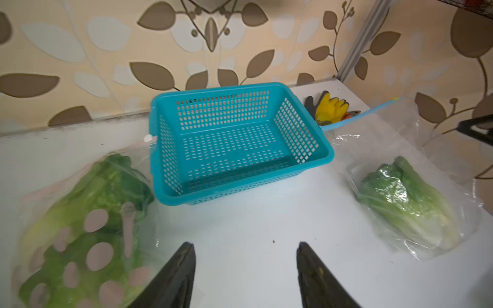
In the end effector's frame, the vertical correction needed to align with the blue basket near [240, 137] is 9cm down.
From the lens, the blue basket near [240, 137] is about 48cm away.
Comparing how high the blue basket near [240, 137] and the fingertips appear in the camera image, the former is higher.
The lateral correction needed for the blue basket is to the left.
